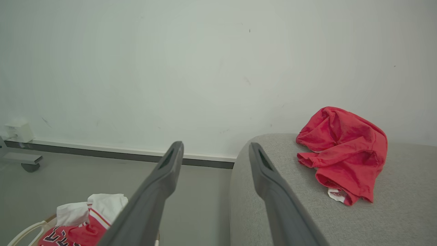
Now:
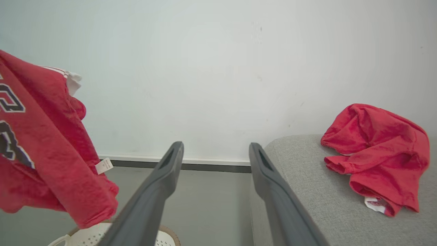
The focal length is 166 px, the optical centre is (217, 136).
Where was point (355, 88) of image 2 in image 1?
[333, 94]
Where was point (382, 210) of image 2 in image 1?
[342, 200]
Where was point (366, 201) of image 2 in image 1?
[329, 191]
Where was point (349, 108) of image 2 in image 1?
[322, 110]
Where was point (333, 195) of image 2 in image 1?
[301, 186]
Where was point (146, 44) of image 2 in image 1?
[136, 34]
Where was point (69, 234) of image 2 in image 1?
[46, 220]
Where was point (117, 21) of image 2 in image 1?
[107, 8]
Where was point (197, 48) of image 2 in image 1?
[186, 42]
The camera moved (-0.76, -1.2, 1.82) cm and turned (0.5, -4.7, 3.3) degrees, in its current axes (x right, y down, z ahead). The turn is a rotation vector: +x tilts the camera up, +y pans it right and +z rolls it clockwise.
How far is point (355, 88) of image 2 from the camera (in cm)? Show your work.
Same point in image 1: (333, 94)
Lens distortion: too large to triangulate
Depth ~ 57.3 cm
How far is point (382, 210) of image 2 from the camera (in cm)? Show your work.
Same point in image 1: (342, 200)
Lens distortion: too large to triangulate
Depth ~ 21.0 cm
